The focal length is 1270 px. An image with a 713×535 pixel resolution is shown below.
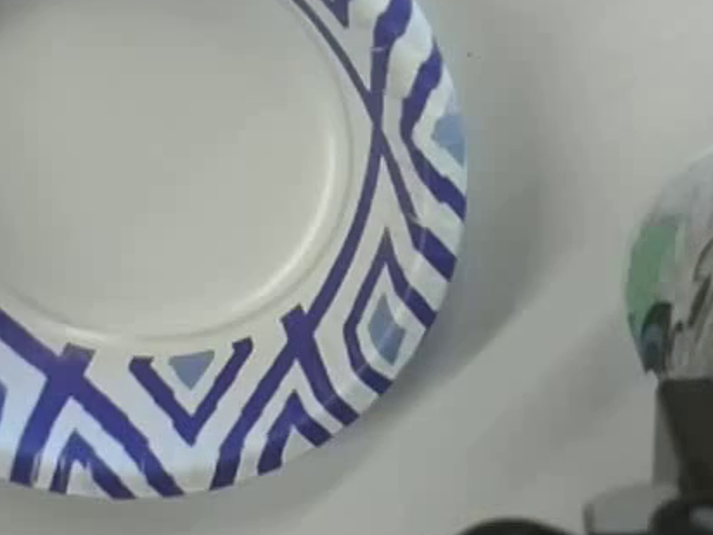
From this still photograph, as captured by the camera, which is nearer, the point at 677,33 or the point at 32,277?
the point at 677,33

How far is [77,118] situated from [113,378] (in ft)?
0.20

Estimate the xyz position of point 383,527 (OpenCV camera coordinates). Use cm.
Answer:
(0.8, 7.1, 34.6)

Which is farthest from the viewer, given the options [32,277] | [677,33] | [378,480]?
[378,480]

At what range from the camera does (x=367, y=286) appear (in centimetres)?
29.5

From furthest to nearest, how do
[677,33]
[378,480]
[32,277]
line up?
[378,480] → [32,277] → [677,33]

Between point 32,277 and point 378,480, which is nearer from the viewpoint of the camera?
point 32,277

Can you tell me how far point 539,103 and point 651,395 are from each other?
0.284 feet

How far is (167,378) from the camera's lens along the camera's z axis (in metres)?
0.32

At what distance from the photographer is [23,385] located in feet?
1.01

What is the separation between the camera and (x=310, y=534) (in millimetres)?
348

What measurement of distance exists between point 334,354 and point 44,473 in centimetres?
7.1

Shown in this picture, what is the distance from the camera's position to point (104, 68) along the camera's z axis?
0.991ft

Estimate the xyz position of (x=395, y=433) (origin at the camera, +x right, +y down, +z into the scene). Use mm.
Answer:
(11, 44, 336)

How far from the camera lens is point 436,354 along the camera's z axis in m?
0.33

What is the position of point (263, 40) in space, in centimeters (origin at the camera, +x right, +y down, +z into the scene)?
(-2.1, -5.2, 29.8)

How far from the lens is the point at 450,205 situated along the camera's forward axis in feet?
0.91

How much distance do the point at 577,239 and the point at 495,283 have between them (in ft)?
0.08

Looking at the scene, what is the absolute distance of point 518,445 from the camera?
1.108 ft

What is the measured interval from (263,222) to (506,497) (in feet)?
0.33

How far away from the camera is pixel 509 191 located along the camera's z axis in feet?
1.03

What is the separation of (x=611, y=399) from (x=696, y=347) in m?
0.14

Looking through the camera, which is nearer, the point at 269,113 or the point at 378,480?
the point at 269,113
